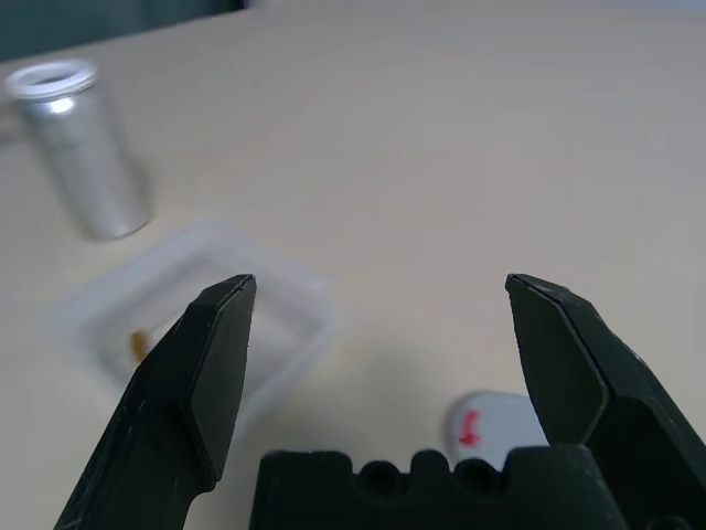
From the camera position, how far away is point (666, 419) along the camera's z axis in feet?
0.22

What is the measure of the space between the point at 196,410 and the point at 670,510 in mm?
77

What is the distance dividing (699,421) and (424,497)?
0.20 metres

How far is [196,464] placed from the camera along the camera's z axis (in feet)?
0.27

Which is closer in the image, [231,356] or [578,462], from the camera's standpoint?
[578,462]

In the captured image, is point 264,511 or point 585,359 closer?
point 264,511

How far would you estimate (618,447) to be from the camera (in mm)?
75

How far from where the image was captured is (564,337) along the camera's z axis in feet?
0.29

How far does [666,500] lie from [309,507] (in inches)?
2.17

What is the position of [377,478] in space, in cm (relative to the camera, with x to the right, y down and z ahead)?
(0.5, 3.1, 6.3)

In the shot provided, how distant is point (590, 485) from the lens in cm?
5.5

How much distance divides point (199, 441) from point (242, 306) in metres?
0.04

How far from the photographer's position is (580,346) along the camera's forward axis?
0.08 m

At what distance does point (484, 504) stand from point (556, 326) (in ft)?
0.17

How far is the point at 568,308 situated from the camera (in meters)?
0.09

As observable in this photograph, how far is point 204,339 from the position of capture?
8.5cm

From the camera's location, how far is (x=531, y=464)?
59mm

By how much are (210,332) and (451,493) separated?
54mm

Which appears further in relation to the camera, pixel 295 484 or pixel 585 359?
pixel 585 359

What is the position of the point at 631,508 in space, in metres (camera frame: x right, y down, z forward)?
(0.048, 0.041, 0.072)

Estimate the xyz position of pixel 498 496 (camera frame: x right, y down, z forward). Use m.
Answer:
(0.020, 0.030, 0.055)
